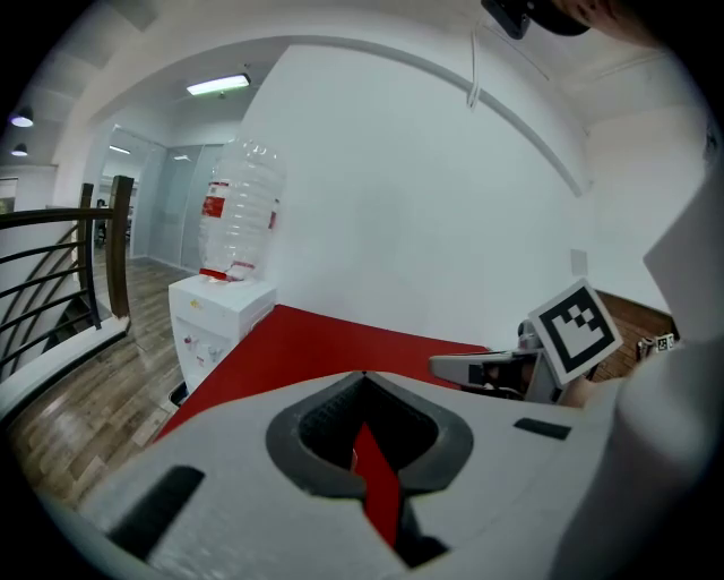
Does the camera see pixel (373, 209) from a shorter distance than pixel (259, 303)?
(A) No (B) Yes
(A)
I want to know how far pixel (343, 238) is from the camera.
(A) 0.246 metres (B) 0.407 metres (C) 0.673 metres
(C)
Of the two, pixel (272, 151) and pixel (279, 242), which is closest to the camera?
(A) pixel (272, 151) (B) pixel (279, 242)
(A)
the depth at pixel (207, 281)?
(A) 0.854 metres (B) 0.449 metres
(B)
